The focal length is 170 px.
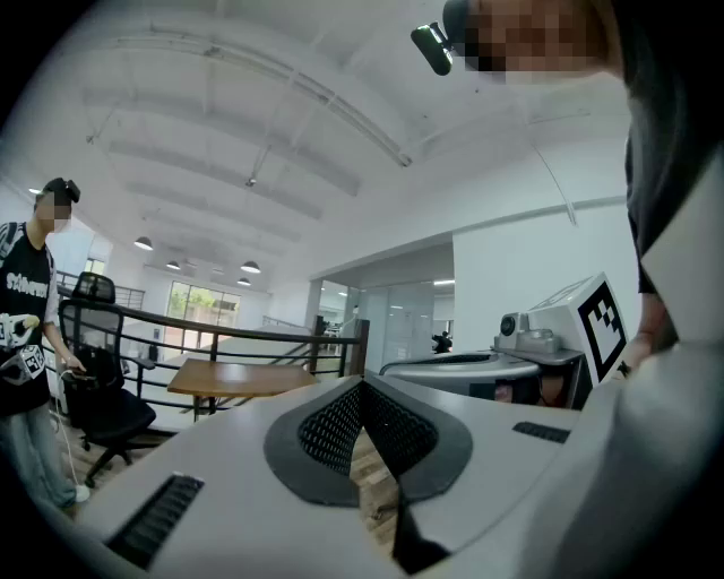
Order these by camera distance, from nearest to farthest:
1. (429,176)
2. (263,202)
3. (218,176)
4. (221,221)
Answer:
1. (429,176)
2. (218,176)
3. (263,202)
4. (221,221)

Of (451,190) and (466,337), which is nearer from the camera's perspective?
(466,337)

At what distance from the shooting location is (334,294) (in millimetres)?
5285

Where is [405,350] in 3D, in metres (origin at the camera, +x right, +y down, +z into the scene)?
(1.062, 1.368, 3.779)

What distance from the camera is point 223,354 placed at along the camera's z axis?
1.244 meters

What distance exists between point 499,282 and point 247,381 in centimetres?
193.7

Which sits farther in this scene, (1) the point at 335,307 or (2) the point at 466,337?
(1) the point at 335,307

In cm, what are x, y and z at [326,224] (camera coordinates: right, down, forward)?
(-76.6, -153.7, 374.4)

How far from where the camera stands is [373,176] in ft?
8.651

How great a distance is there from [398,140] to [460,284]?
1853 mm

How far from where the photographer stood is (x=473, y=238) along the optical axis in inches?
51.47

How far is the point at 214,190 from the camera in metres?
2.938

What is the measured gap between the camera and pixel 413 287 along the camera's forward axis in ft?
13.204

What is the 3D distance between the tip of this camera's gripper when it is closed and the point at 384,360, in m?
4.452

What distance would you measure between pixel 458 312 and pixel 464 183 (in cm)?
126.5

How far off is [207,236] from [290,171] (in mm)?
4450

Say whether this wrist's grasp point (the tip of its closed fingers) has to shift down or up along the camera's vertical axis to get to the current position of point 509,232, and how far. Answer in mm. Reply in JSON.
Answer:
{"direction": "up", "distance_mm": 523}

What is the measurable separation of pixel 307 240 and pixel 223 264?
405.4 centimetres

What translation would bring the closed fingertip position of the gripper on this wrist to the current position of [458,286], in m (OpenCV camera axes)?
(0.842, -0.092, 1.240)

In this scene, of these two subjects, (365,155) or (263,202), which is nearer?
(365,155)

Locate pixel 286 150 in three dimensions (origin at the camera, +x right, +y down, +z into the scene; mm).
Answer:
(-1139, -2197, 2109)

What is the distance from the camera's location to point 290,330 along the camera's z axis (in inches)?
123.52

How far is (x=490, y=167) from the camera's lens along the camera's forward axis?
1.168 metres

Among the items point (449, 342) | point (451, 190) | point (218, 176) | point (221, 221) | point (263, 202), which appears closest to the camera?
point (451, 190)

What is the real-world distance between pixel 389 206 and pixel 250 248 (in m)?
5.415

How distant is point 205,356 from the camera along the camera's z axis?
1.358m

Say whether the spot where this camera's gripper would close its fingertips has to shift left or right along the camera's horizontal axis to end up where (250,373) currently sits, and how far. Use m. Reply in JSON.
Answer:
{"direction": "left", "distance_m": 0.829}
